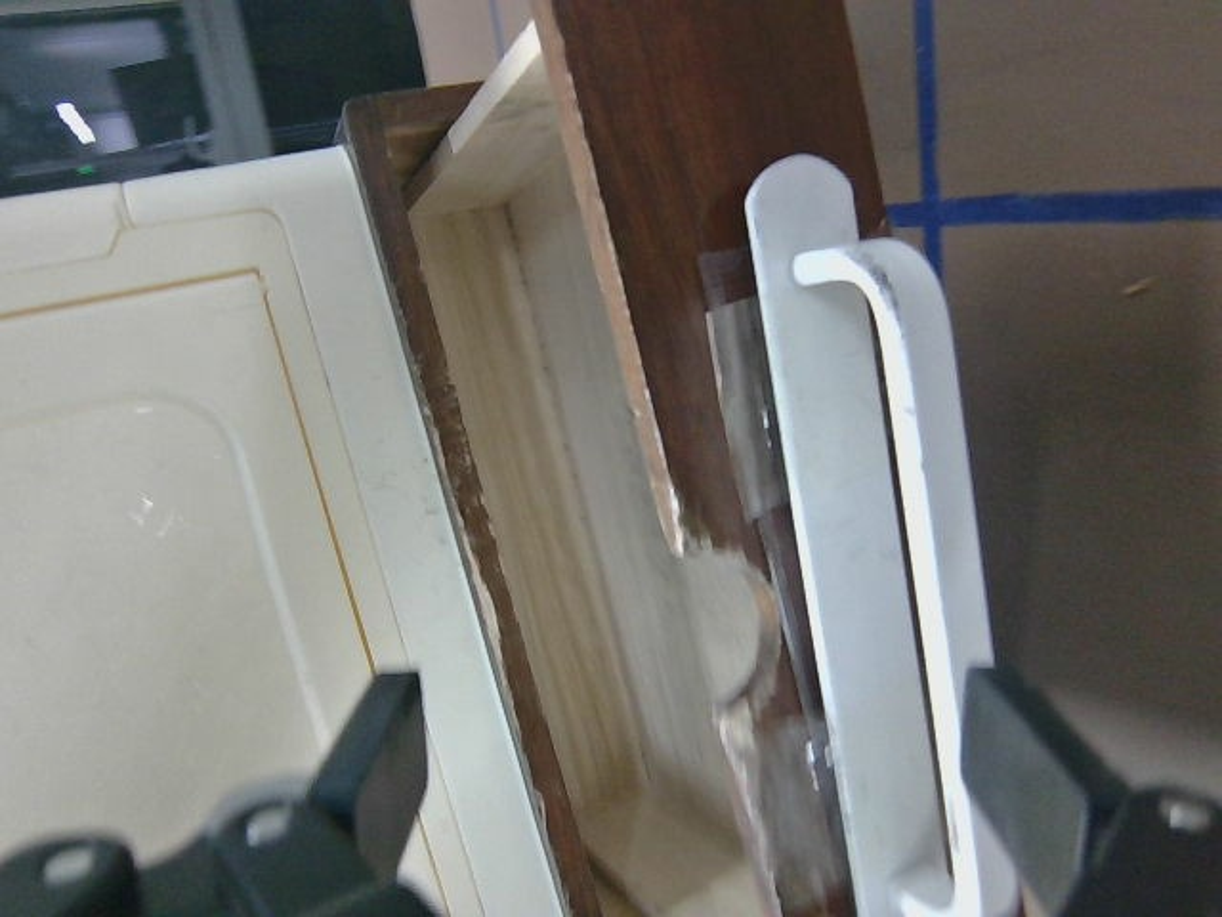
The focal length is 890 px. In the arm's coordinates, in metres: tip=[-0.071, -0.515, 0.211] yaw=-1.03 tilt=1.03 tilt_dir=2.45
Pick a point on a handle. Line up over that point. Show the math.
Handle: pixel (816, 276)
Where the gripper would land: (900, 575)
Offset right in the image: about -0.034 m
Offset up in the image: about 0.054 m
Image right, in the arm's axes = (cos(yaw), sin(yaw)) = (cos(-1.03), sin(-1.03)) = (0.515, -0.857)
Image up, in the arm's axes = (-sin(yaw), cos(yaw)) = (0.857, 0.515)
Move = offset right * image right + offset up * image up = -0.034 * (0.515, -0.857) + 0.054 * (0.857, 0.515) = (0.029, 0.057) m
New position = tip + move = (-0.071, -0.515) + (0.029, 0.057) = (-0.042, -0.458) m
Length of the move = sqrt(0.029^2 + 0.057^2) = 0.064 m
Lined up before moving (within 0.02 m)? 0.064 >= 0.02, so no
